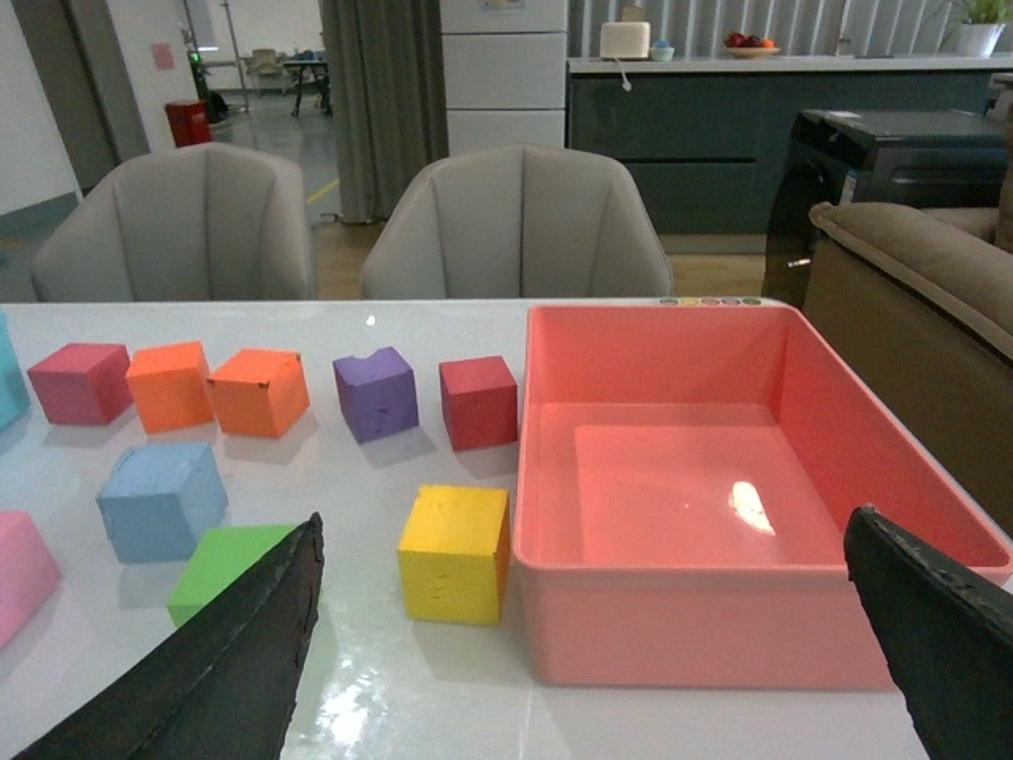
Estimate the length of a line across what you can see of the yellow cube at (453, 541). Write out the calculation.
Real span ~ 8.7 cm
Endpoints: (448, 623), (458, 486)
Span in the image = sqrt((458 - 448)**2 + (623 - 486)**2) = 137 px
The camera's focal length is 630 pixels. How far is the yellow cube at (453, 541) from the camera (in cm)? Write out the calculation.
Distance from the camera = focal length * real span / span in the image = 630 * 8.7 / 137 = 40.0 cm
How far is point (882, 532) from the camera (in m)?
0.091
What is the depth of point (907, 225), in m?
1.385
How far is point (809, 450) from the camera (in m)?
0.526
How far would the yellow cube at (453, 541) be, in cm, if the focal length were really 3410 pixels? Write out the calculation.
Distance from the camera = focal length * real span / span in the image = 3410 * 8.7 / 137 = 216.5 cm
